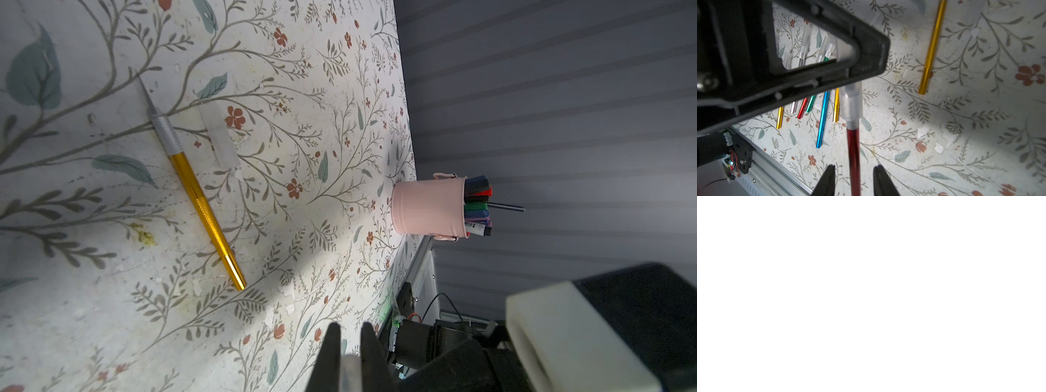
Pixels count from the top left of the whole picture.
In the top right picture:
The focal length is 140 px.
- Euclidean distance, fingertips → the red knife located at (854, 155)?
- 2.1 centimeters
